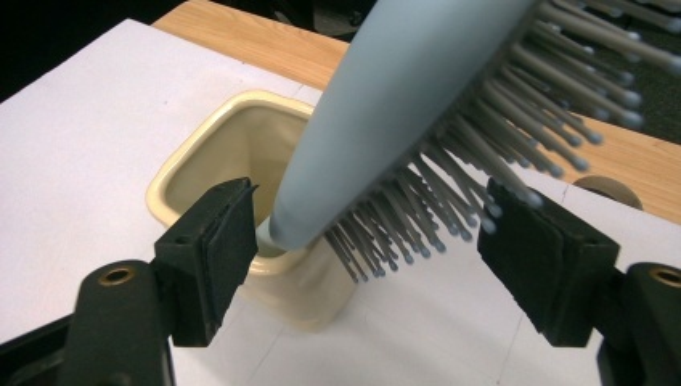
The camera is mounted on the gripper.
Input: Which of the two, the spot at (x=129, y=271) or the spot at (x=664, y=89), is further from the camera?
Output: The spot at (x=664, y=89)
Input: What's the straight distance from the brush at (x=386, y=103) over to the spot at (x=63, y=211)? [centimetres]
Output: 31.8 cm
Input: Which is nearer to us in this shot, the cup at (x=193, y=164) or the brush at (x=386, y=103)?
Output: The brush
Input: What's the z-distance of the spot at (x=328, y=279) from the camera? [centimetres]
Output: 15.8 cm
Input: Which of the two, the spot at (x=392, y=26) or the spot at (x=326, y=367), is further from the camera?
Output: The spot at (x=326, y=367)
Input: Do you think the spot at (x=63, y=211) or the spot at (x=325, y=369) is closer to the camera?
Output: The spot at (x=325, y=369)
